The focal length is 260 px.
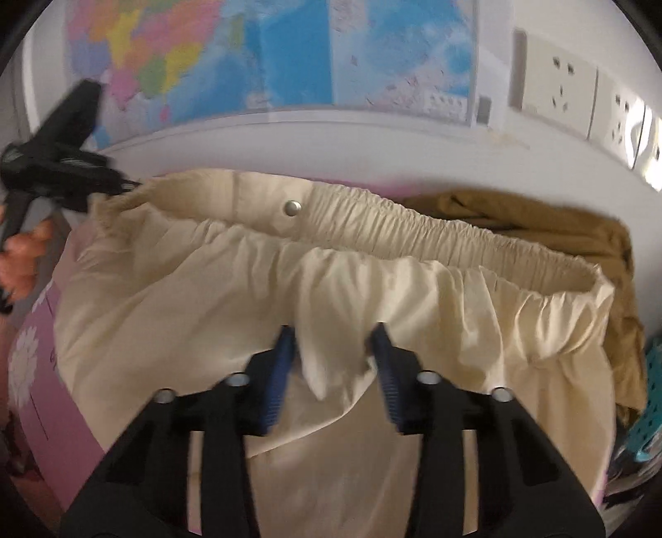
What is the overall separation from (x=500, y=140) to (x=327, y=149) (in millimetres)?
185

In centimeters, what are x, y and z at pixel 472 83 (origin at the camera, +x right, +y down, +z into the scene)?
(12.6, -16.6, 15.9)

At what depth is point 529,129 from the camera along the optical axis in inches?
6.38

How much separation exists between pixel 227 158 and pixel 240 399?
1.078ft

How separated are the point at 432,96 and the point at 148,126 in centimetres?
42.9

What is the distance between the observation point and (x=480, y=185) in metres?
0.225

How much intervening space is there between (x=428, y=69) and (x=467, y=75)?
37 millimetres

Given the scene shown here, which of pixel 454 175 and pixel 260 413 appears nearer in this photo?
pixel 260 413

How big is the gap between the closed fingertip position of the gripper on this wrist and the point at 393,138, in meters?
0.203

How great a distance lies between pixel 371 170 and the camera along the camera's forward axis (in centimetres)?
26.2

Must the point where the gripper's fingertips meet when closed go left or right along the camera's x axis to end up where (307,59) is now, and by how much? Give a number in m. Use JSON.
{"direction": "left", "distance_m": 0.026}

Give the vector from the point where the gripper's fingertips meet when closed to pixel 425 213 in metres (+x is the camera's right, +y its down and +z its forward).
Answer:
(0.091, -0.090, 0.110)

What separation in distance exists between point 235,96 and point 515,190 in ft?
1.095

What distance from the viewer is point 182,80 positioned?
230mm

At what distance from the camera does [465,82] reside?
0.528 feet

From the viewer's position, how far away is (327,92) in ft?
0.700

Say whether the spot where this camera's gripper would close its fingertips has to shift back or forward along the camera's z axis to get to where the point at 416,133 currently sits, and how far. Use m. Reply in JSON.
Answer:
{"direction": "forward", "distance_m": 0.087}

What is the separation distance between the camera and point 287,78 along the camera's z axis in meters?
0.211

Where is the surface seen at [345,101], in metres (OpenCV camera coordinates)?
(0.012, -0.165, 0.215)

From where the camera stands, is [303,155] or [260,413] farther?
[303,155]

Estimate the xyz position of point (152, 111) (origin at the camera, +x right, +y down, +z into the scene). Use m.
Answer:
(-0.291, -0.252, 0.276)

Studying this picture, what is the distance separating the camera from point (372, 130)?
229 mm

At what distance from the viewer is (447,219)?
23.0cm

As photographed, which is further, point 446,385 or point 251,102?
point 251,102

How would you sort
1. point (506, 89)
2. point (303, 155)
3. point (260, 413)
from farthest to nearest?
1. point (303, 155)
2. point (506, 89)
3. point (260, 413)

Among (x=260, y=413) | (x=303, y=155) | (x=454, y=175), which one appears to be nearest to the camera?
(x=260, y=413)

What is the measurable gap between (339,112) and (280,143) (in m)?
0.083
